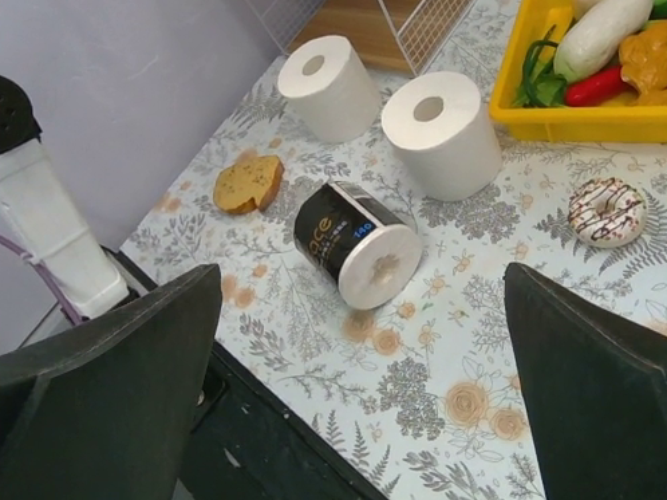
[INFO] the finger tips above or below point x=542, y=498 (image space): Above.
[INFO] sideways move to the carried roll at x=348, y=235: 0.017 m to the left.
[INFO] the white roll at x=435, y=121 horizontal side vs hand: Right.
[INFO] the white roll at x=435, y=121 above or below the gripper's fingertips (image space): Above.
